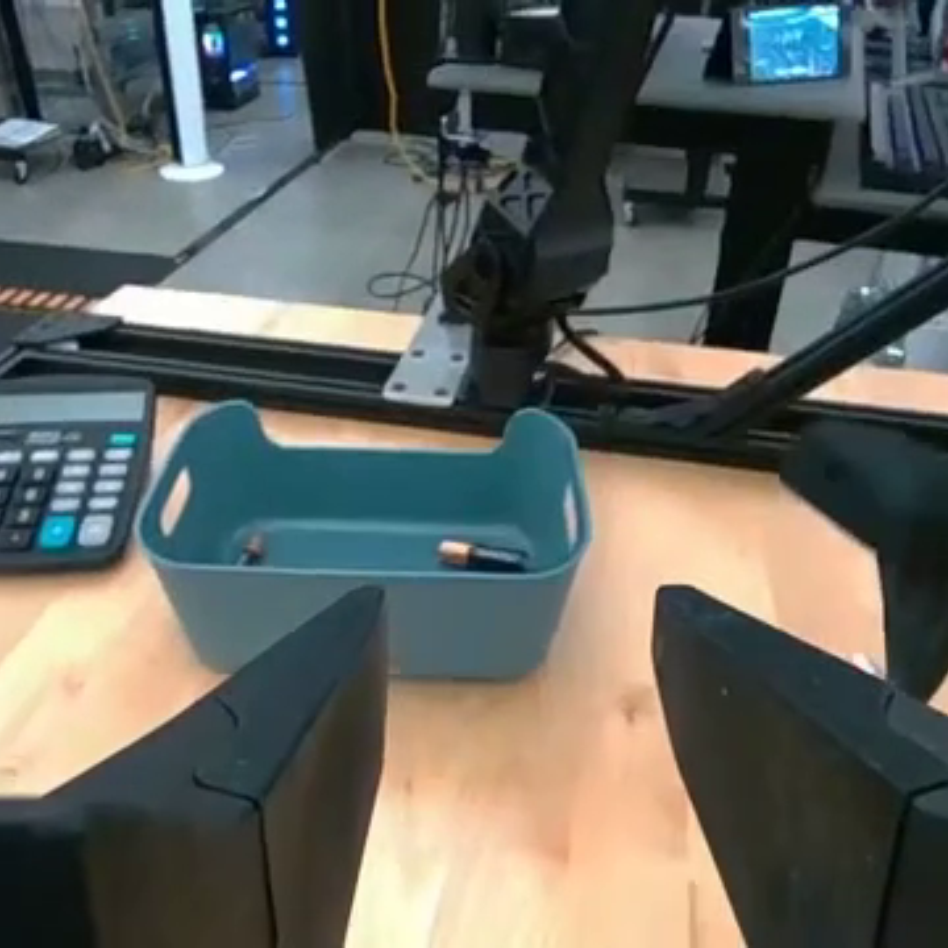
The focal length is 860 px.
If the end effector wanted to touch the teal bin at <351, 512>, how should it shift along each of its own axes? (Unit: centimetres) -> left by 6.8 centimetres, down by 13.1 centimetres, forward by 36.6 centimetres
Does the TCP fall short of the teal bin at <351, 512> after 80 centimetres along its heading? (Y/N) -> N
